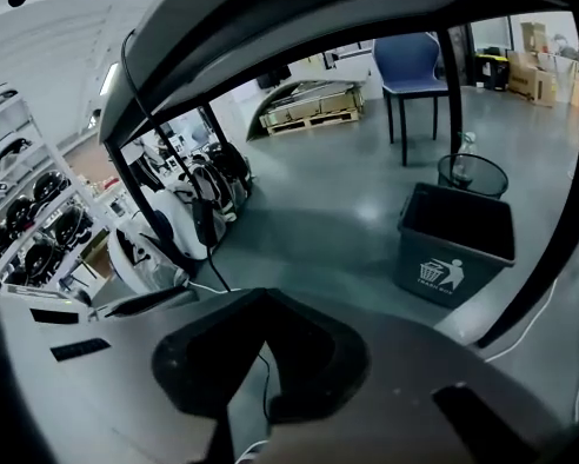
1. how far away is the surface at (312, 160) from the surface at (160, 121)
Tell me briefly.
~1.08 meters
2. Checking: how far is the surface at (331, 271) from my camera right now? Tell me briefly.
Approximately 0.68 meters.
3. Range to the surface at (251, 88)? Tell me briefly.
It's 2.35 meters away.
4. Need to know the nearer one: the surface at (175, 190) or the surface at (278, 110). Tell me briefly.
The surface at (175, 190) is in front.
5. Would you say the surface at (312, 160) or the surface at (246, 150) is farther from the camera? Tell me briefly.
The surface at (246, 150), by depth.
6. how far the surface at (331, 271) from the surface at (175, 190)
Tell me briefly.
~0.80 meters
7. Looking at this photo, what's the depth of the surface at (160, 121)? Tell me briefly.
Its depth is about 0.51 meters.
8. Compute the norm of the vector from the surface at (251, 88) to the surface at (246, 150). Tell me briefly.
About 1.36 meters.
